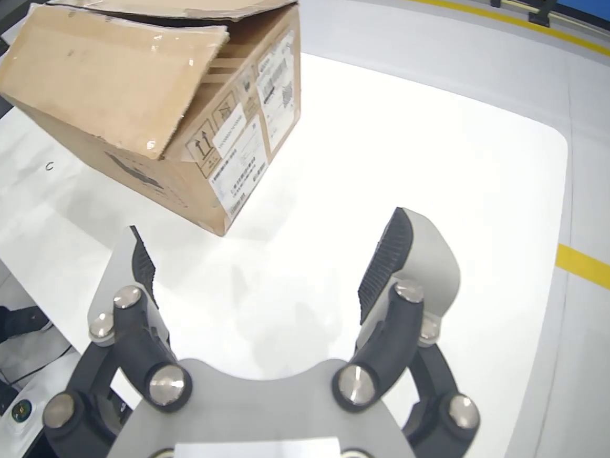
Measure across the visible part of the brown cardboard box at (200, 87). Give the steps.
Real size ≈ 33.3 cm
Endpoints: (50, 5), (286, 135)
Apparent size = √((286 - 50)² + (135 - 5)²) = 269 px
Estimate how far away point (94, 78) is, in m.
0.232
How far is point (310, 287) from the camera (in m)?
0.293
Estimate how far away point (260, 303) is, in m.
0.293
